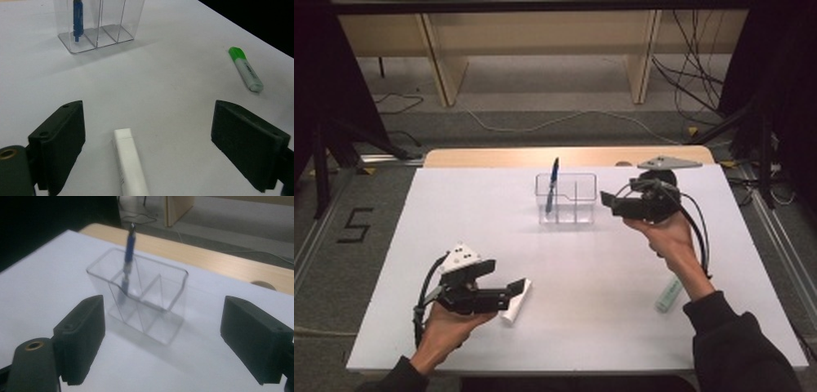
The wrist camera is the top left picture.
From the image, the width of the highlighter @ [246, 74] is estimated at 0.026m.
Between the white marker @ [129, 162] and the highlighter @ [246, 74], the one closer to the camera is the white marker.
